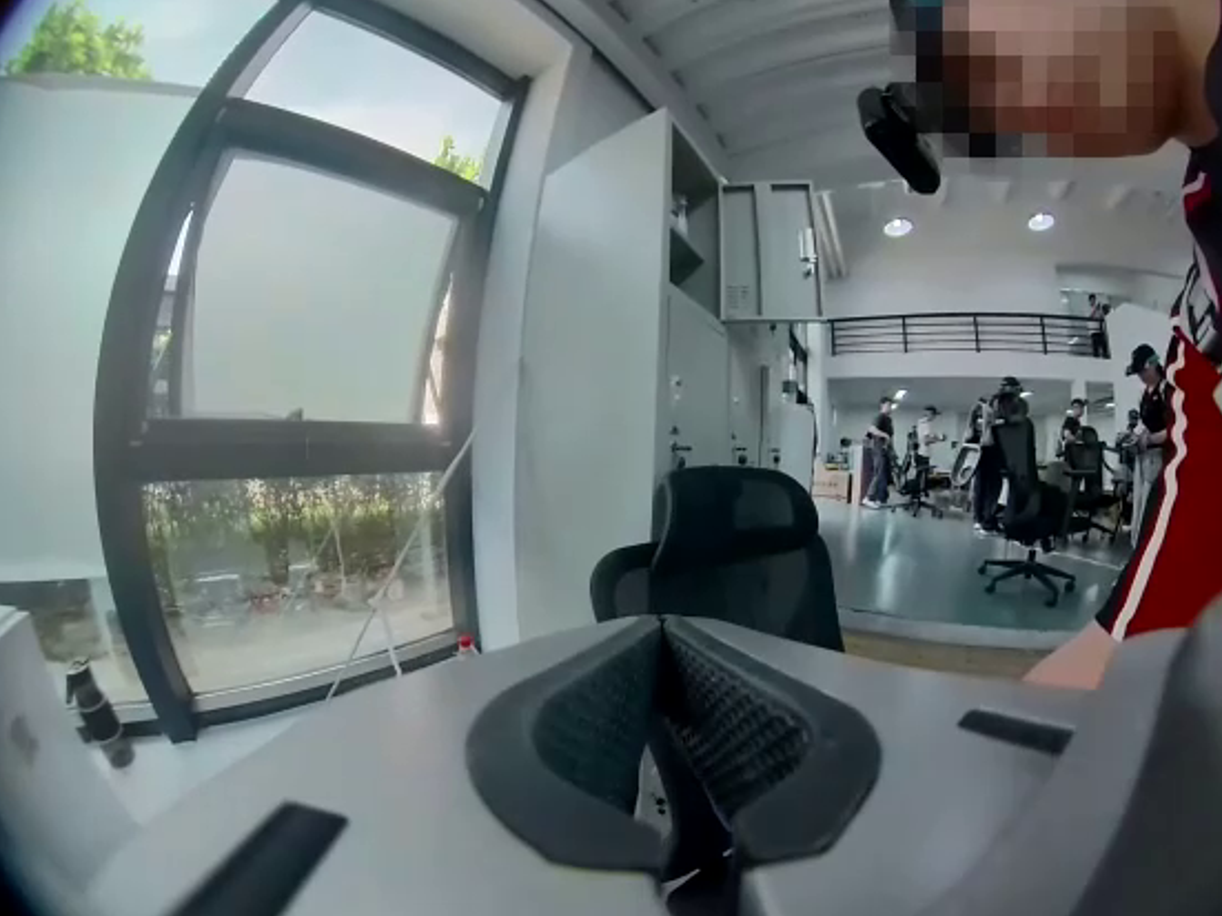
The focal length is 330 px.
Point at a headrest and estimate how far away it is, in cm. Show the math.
Location: (713, 515)
Edges: (722, 467), (737, 559)
Span in the image = √((737 − 722)² + (559 − 467)²) = 93 px
True span ≈ 17.0 cm
Distance from the camera = focal length × true span / span in the image = 330 × 17.0 / 93 = 60.3 cm
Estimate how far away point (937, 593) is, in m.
1.676
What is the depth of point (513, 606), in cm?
83.2
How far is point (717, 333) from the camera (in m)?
0.767
